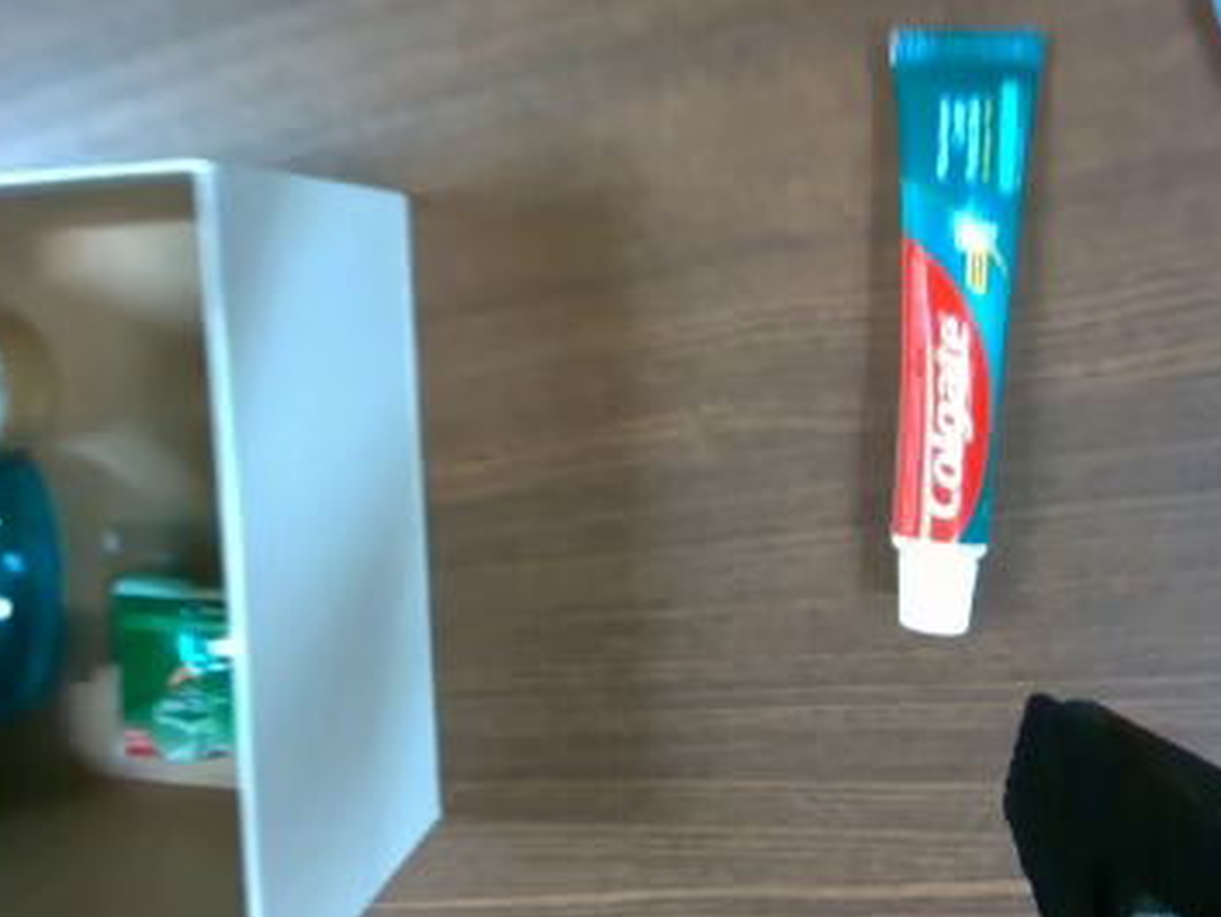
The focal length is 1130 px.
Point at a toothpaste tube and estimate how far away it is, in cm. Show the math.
Pixel: (970, 70)
Edge pixels: (966, 32), (966, 628)
Size in the image = 628 - 32 = 596 px
True size ~ 14.4 cm
Depth = focal length * true size / size in the image = 1130 * 14.4 / 596 = 27.3 cm
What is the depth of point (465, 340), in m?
0.320
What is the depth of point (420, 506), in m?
0.320
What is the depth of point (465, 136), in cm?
31.8
